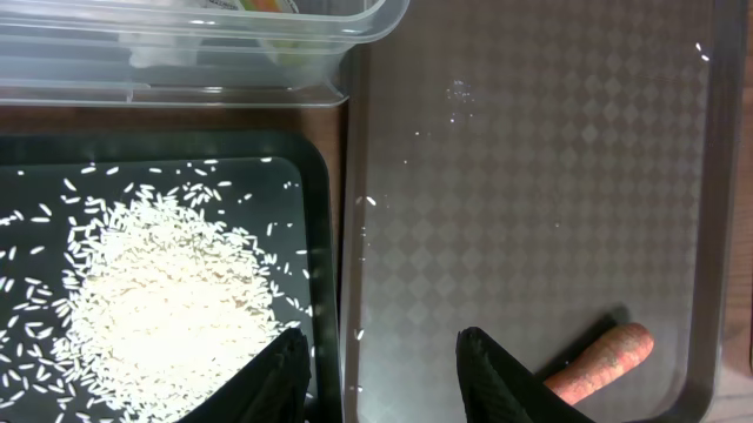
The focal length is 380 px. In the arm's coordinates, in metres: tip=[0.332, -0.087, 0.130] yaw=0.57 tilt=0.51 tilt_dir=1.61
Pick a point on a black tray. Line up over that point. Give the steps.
Black tray: at (51, 158)
Where the gripper would land: (315, 264)
Error right in the image ≈ -0.131 m
Error up in the image ≈ 0.058 m
Image right, in the arm's axes = (cos(yaw), sin(yaw)) = (cos(0.57), sin(0.57)) = (0.842, 0.540)
Image up, in the arm's axes = (-sin(yaw), cos(yaw)) = (-0.540, 0.842)
Move = error right × image right + error up × image up = -0.131 × (0.842, 0.540) + 0.058 × (-0.540, 0.842) = (-0.142, -0.022) m
Goal = tip + move = (0.332, -0.087) + (-0.142, -0.022) = (0.190, -0.109) m
Length of the move = √((-0.142)² + (-0.022)²) = 0.144 m
Lined up before moving (within 0.02 m)? 0.144 ≥ 0.02, so no
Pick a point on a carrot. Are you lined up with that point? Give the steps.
Carrot: at (620, 350)
Where the gripper would land: (315, 264)
Error right in the image ≈ 0.203 m
Error up in the image ≈ -0.063 m
Image right, in the arm's axes = (cos(yaw), sin(yaw)) = (cos(0.57), sin(0.57)) = (0.842, 0.540)
Image up, in the arm's axes = (-sin(yaw), cos(yaw)) = (-0.540, 0.842)
Move = error right × image right + error up × image up = 0.203 × (0.842, 0.540) + (-0.063) × (-0.540, 0.842) = (0.205, 0.057) m
Goal = tip + move = (0.332, -0.087) + (0.205, 0.057) = (0.537, -0.030) m
Length of the move = √(0.205² + 0.057²) = 0.213 m
Lined up (within 0.02 m)? 0.213 ≥ 0.02, so no
